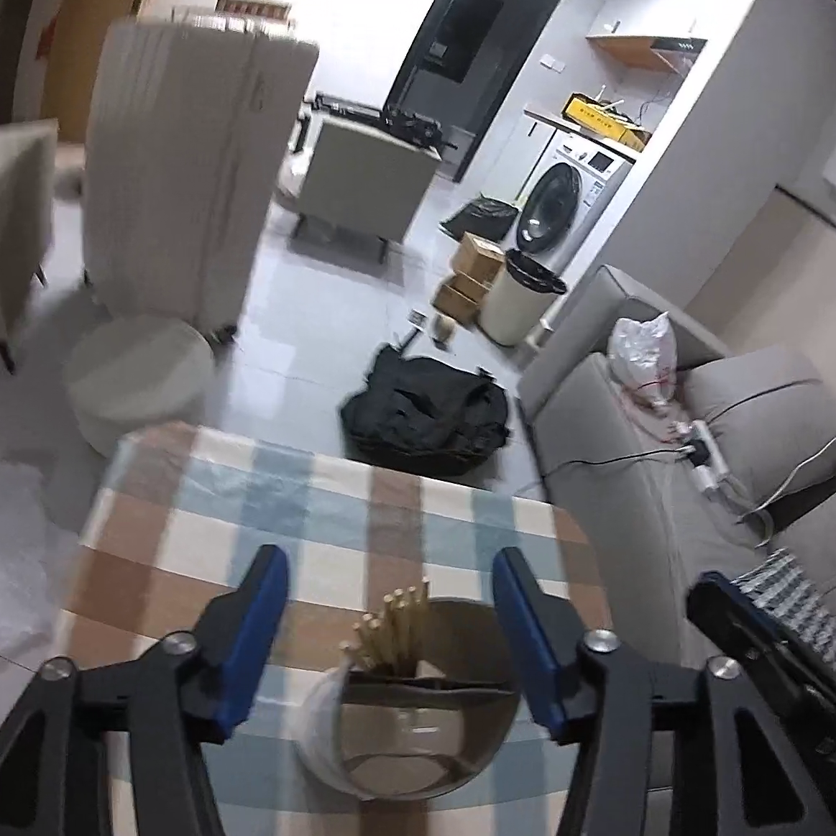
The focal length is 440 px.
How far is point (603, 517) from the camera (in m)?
0.84
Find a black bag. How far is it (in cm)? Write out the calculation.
Pixel: (425, 412)
Edges: (354, 391), (505, 445)
Apparent size = √((505 - 354)² + (445 - 391)²) = 160 px
Physical size ≈ 37.7 cm
Distance = focal length · physical size / apparent size = 440 · 37.7 / 160 = 103.7 cm
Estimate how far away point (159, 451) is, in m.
0.41
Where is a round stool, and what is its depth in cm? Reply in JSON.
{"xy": [138, 383], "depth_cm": 64.7}
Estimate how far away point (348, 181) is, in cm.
134.7
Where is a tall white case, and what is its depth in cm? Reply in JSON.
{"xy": [195, 167], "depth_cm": 59.1}
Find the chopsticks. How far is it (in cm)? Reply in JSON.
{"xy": [394, 631], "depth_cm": 21.8}
